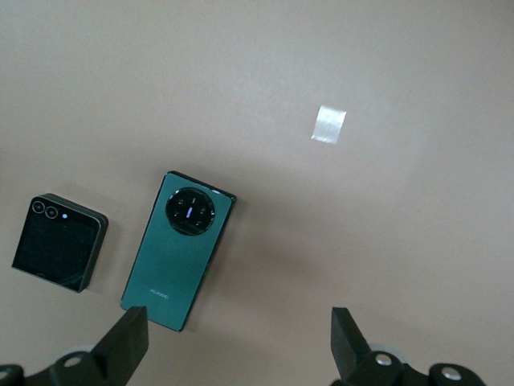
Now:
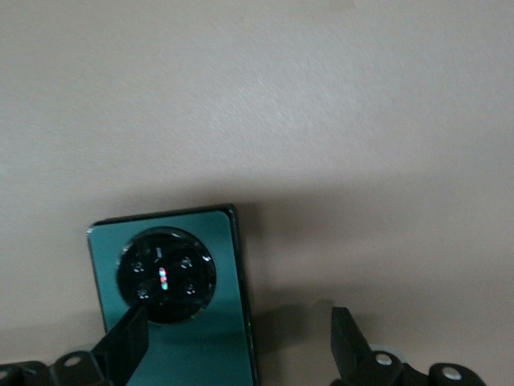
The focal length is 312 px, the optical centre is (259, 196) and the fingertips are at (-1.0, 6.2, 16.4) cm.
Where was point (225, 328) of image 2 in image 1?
[201, 249]
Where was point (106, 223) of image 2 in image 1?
[176, 174]
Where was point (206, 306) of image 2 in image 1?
[200, 234]
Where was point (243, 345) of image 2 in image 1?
[204, 265]
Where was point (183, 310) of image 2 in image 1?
[190, 230]
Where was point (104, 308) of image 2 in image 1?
[153, 210]
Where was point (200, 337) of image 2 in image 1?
[190, 246]
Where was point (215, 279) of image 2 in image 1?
[211, 225]
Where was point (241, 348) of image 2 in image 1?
[202, 265]
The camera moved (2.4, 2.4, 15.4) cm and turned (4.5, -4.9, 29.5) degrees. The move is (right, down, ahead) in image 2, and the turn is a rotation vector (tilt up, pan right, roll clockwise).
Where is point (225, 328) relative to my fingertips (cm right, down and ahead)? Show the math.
In image 1: (201, 249)
Lens distortion: small
Without the rotation = (201, 249) rotated by (-4.5, 4.9, -29.5) degrees = (266, 288)
Shift in x = 266 - 225 = 41 px
Pixels from centre = 266 - 259 = 7 px
Depth = (focal length * move right - pixels from centre * move ahead) / shift = (312 * 2.4 - 7 * 15.4) / 41 = (748.8 - 107.8) / 41 = 641 / 41 = 15.6 cm
Right of the camera = (x - centre x) * depth / focal length = (225 - 259) * 15.6 / 312 = -1.7 cm
Down from the camera = (y - centre y) * depth / focal length = (328 - 196) * 15.6 / 312 = 6.6 cm
Offset = (right, down, depth) - fingertips = (-1.7, 6.6, 15.6) - (-1.0, 6.2, 16.4) = (-0.7, 0.4, -0.8) cm
Between the fingers? yes
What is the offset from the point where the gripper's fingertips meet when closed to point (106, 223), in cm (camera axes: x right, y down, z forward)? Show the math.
In image 1: (176, 174)
Lens distortion: small
Without the rotation = (176, 174) rotated by (-4.5, 4.9, -29.5) degrees = (209, 234)
Shift in x = 209 - 106 = 103 px
Pixels from centre = 209 - 259 = -50 px
Depth = (focal length * move right - pixels from centre * move ahead) / shift = (312 * 2.4 - (-50) * 15.4) / 103 = (748.8 - (-770)) / 103 = 1518.8 / 103 = 14.7 cm
Right of the camera = (x - centre x) * depth / focal length = (106 - 259) * 14.7 / 312 = -7.2 cm
Down from the camera = (y - centre y) * depth / focal length = (223 - 196) * 14.7 / 312 = 1.3 cm
Offset = (right, down, depth) - fingertips = (-7.2, 1.3, 14.7) - (-1.0, 6.2, 16.4) = (-6.2, -4.9, -1.7) cm
Between the fingers? no
